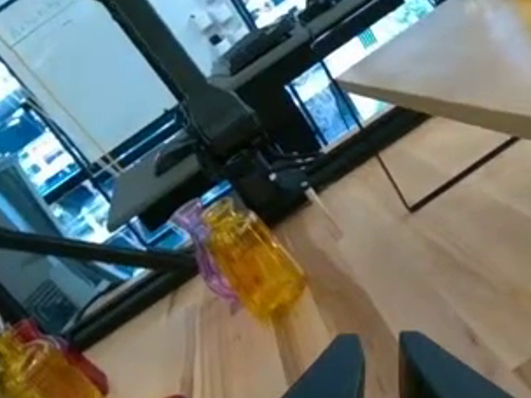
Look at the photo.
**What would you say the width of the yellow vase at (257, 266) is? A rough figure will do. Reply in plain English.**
6 centimeters

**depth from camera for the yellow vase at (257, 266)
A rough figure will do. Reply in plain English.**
The camera is 52 centimeters from the yellow vase at (257, 266).

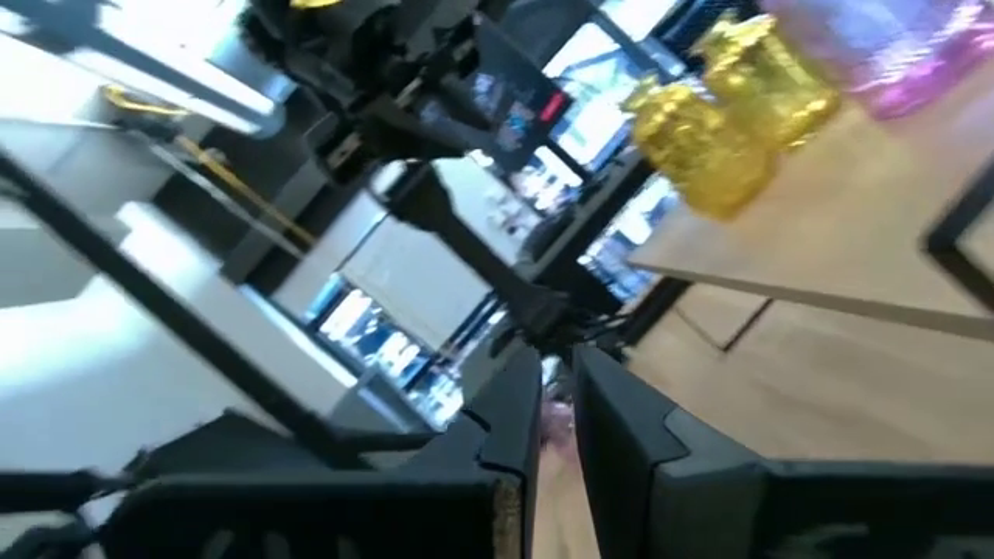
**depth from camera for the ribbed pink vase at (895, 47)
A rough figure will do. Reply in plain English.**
The camera is 24 centimeters from the ribbed pink vase at (895, 47).

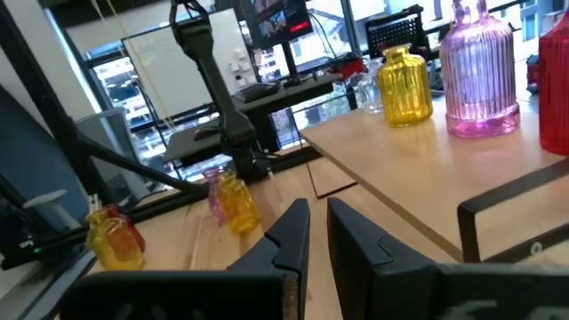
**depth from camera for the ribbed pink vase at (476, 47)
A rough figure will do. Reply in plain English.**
The camera is 26 centimeters from the ribbed pink vase at (476, 47).

